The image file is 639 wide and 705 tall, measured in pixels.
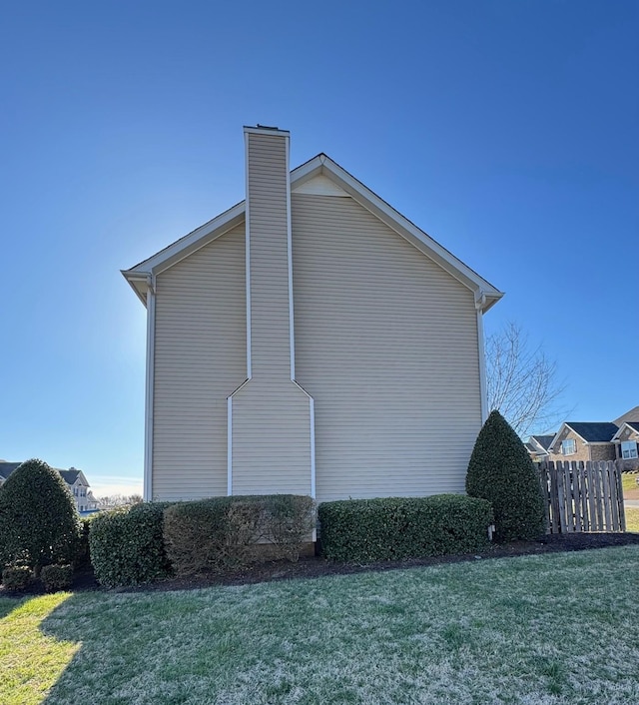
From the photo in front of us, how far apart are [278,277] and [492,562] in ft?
20.3

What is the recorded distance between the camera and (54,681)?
425 cm

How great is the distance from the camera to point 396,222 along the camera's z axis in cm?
1083

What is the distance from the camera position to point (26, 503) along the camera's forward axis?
8062mm

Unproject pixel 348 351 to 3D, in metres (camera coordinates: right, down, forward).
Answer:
(0.60, -0.03, 10.23)

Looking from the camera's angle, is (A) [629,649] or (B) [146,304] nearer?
(A) [629,649]

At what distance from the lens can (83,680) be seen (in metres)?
4.23

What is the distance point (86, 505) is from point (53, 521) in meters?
36.7

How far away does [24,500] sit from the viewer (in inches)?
318

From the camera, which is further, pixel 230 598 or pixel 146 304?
pixel 146 304

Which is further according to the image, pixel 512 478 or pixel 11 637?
pixel 512 478

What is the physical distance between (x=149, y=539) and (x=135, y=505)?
34.8 inches

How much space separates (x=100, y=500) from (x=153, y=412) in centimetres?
2381

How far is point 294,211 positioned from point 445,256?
11.2ft

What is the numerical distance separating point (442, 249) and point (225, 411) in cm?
573

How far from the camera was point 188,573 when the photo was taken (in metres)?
7.35

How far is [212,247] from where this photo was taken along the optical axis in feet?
33.3

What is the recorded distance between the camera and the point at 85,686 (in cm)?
412

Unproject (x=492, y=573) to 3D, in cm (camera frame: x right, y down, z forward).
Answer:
(235, 301, 677)

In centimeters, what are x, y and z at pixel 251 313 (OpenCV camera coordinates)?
(-131, -75, 954)

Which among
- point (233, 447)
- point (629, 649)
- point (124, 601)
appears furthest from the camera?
point (233, 447)

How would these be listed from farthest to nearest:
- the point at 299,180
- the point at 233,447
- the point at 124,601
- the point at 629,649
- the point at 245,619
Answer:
1. the point at 299,180
2. the point at 233,447
3. the point at 124,601
4. the point at 245,619
5. the point at 629,649

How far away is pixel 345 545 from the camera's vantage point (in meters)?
8.05
